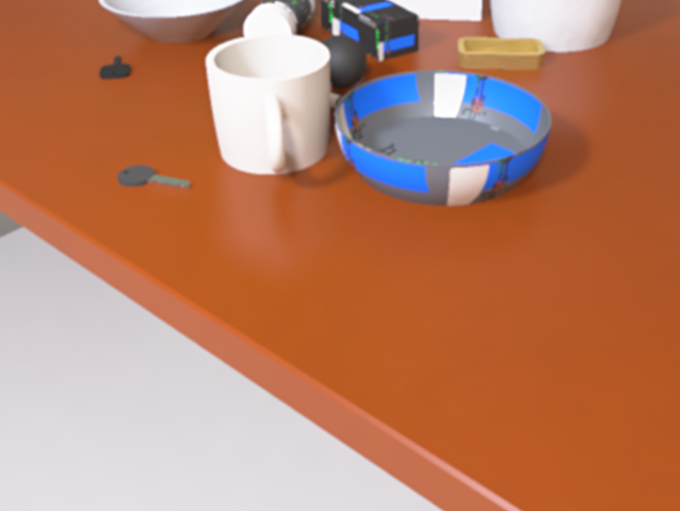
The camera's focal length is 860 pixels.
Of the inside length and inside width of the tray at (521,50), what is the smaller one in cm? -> 3 cm
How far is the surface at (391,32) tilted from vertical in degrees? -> 0 degrees
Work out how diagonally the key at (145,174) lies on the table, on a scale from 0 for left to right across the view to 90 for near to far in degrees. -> 13 degrees
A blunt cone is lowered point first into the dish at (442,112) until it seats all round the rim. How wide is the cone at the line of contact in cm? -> 14 cm
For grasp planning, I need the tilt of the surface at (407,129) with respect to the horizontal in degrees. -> 0 degrees
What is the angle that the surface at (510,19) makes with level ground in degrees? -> 82 degrees
